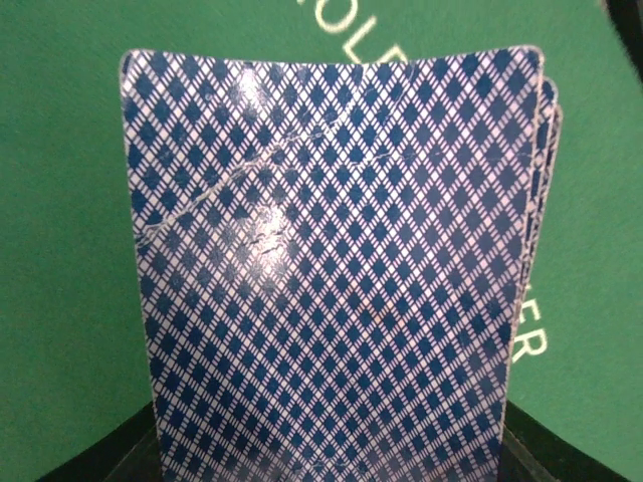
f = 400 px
- the point at x=34, y=435 z-depth: 0.111 metres
- estimated depth of the point at x=108, y=89: 0.094 metres
- the point at x=0, y=266 farther than the point at x=320, y=389 by: 0.037 metres
- depth at the point at x=564, y=23: 0.092 metres
- the point at x=96, y=69 depth from viewpoint: 0.093 metres
- camera depth of the point at x=115, y=138: 0.096 metres
